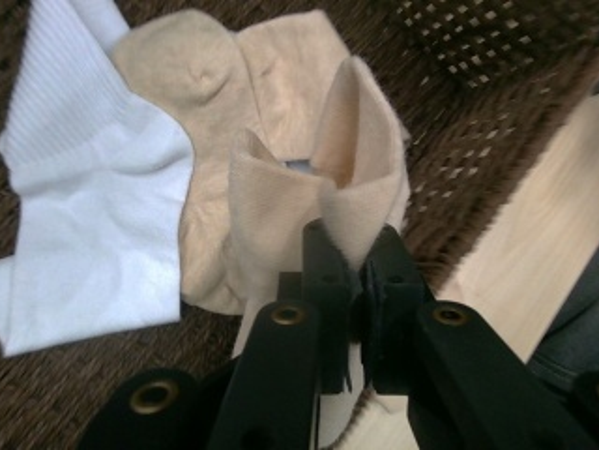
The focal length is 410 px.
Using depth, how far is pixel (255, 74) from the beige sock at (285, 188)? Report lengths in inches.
5.0 in
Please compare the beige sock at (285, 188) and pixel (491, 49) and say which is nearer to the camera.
The beige sock at (285, 188)
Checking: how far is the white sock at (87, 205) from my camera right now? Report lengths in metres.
0.213 m
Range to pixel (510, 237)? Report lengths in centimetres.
31.0 cm
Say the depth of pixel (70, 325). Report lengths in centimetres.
20.5 cm
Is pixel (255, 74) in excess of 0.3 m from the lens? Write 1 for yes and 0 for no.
0
